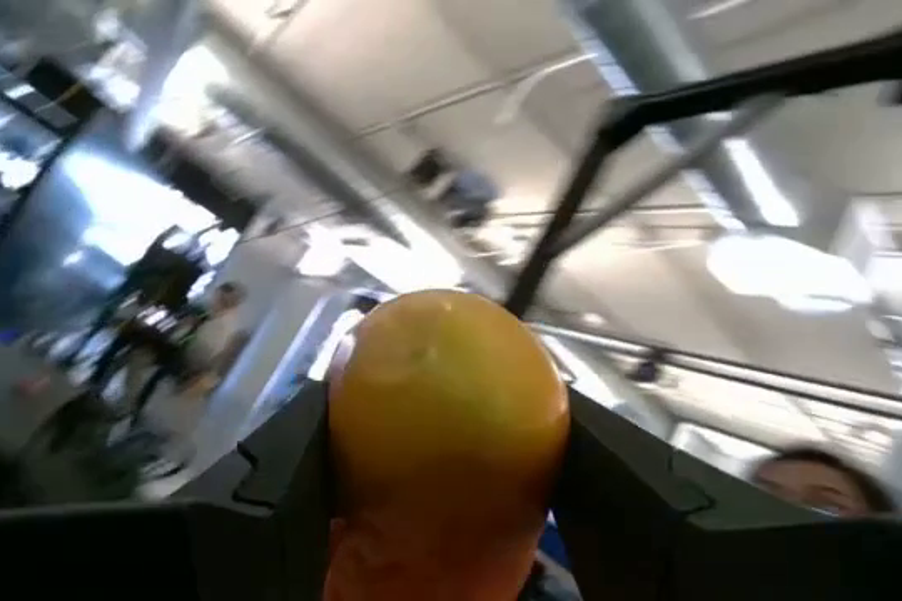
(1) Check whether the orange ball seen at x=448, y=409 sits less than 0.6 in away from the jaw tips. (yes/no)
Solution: No.
